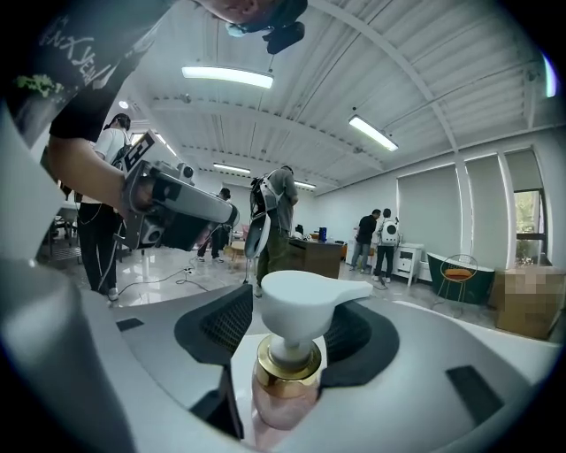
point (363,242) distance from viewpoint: 2.9m
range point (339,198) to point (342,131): 3.0m
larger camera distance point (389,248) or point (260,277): point (389,248)
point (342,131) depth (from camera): 2.3m
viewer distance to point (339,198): 5.0m
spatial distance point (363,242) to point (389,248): 0.7m
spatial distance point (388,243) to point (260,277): 2.5m
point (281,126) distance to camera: 2.2m
